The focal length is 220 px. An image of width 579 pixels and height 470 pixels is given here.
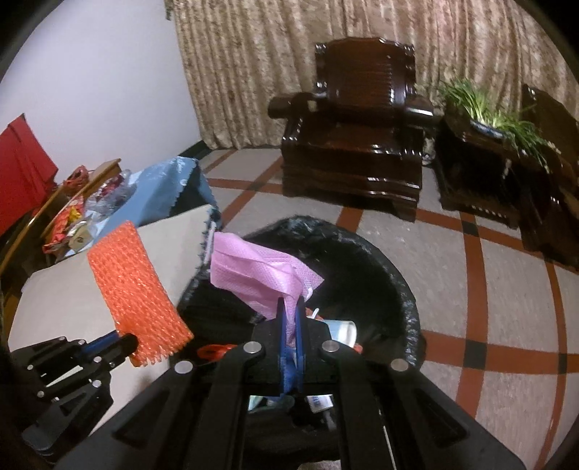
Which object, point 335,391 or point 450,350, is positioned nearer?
point 335,391

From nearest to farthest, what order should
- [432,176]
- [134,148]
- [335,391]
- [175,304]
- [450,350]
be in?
[335,391], [175,304], [450,350], [432,176], [134,148]

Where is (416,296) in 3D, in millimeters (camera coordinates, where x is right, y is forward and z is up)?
(506, 775, -201)

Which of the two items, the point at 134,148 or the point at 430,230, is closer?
the point at 430,230

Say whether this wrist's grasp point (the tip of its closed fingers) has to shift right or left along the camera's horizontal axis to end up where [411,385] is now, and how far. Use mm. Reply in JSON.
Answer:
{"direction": "right", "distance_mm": 39}

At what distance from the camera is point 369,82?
1135 mm

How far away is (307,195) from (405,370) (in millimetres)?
1353

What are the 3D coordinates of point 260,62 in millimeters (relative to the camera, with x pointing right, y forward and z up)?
(-267, 1472, 1660)

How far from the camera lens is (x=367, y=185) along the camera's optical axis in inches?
41.28

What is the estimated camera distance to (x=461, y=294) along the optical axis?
0.72 m

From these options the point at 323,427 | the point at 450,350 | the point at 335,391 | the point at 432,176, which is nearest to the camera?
the point at 335,391

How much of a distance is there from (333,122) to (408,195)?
2.631 feet

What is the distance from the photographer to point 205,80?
174.2 cm

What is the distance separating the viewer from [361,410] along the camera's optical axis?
48mm

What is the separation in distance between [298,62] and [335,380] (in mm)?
2060

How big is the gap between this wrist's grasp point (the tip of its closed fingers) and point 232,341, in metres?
0.26

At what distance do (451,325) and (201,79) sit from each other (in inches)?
112.25

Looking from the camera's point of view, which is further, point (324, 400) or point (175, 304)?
point (175, 304)

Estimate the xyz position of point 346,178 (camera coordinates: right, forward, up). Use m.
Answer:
(0.290, 1.084, 0.353)

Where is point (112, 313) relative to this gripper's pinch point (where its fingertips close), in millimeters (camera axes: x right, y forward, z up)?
(-159, 14, -23)

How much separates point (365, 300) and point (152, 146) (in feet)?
7.82

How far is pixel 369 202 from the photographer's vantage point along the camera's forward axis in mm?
1219

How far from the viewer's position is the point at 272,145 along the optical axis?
2.10 meters

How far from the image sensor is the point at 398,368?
0.06 metres

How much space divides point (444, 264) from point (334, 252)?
32.37 inches

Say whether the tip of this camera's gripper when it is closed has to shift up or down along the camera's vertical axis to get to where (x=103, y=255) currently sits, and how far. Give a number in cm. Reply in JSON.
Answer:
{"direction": "up", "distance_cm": 2.8}

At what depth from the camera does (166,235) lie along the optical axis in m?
0.48
